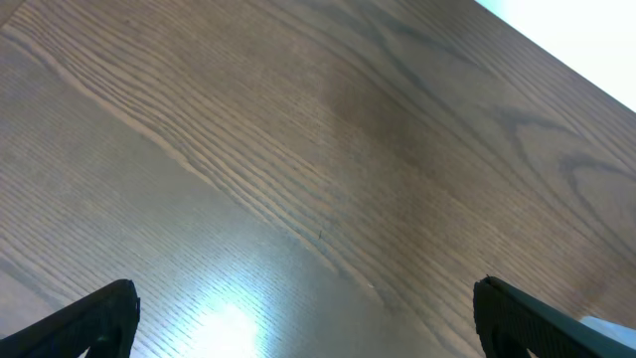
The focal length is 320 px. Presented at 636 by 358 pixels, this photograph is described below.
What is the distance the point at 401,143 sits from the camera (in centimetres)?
36.3

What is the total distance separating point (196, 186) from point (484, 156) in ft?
1.061

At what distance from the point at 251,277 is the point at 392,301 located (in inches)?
6.01

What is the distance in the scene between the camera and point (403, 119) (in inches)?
14.40

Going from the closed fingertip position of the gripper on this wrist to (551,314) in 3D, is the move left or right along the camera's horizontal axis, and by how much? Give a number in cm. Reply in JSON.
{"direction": "right", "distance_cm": 4.9}

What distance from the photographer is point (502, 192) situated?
0.364m

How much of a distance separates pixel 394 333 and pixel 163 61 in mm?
392

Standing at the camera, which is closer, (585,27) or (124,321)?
(124,321)

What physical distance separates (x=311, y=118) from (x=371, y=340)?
0.816 feet

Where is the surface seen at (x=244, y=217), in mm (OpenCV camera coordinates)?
(-81, 40, 347)

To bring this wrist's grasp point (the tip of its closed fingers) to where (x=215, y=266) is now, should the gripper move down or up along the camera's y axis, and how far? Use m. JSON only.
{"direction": "down", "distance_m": 0.058}

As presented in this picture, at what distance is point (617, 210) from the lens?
0.369m

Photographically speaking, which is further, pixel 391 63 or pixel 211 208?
pixel 391 63

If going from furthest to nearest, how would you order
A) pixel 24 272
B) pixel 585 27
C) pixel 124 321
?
pixel 585 27
pixel 24 272
pixel 124 321

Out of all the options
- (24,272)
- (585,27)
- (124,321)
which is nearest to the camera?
(124,321)

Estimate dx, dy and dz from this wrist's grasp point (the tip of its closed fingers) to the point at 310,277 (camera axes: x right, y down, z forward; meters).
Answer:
(-0.010, 0.071, 0.250)

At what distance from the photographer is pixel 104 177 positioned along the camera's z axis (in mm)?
343

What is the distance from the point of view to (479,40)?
37.8 centimetres

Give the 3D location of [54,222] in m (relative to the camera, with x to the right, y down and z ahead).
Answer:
(-0.281, 0.045, 0.337)

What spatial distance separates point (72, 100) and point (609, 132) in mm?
614

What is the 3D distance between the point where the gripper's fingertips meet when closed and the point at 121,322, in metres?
0.052

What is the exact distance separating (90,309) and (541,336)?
95mm

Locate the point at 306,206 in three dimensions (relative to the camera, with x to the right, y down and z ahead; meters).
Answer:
(-0.015, 0.029, 0.352)

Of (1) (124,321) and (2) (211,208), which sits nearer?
(1) (124,321)

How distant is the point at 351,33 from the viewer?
0.371 metres

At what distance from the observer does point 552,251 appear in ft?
1.184

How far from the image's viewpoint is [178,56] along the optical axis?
1.178 ft
